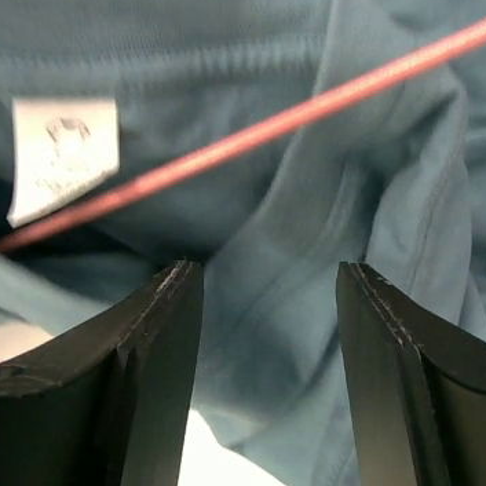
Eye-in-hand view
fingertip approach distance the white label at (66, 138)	1.8 centimetres
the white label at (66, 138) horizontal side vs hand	left
